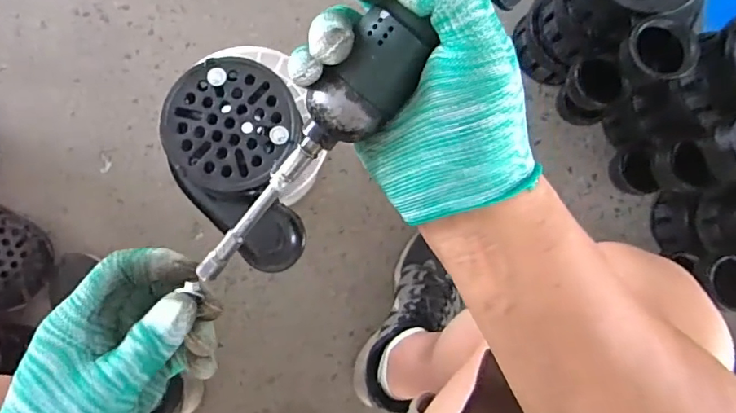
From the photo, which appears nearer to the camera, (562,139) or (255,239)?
(255,239)

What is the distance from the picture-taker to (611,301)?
259 millimetres

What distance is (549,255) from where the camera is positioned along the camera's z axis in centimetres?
24.7

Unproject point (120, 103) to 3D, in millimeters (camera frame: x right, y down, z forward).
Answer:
(-401, -166, 769)

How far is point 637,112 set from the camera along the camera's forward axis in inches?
29.26

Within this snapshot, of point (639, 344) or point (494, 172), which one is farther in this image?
point (639, 344)

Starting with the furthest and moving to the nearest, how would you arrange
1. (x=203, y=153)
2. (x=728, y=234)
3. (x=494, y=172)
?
(x=728, y=234) > (x=203, y=153) > (x=494, y=172)

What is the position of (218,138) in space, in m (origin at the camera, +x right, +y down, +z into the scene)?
(-0.151, -0.069, 0.485)

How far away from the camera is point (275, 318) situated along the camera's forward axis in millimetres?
779

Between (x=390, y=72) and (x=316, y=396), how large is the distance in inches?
25.86

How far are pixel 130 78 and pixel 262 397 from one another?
543 millimetres

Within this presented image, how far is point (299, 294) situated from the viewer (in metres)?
0.78

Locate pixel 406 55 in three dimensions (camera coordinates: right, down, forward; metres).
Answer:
(0.017, -0.069, 0.224)

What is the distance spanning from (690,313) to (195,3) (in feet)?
2.54

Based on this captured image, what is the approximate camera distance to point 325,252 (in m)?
0.79

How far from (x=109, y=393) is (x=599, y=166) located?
791 mm

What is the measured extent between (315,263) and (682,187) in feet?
1.67

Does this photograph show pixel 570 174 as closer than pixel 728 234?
No

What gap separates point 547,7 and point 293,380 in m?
0.68

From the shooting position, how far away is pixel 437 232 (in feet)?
0.86

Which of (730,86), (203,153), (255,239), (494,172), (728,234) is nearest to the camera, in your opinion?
(494,172)

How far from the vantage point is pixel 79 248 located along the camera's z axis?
0.75 metres

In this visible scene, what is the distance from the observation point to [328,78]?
0.23 m
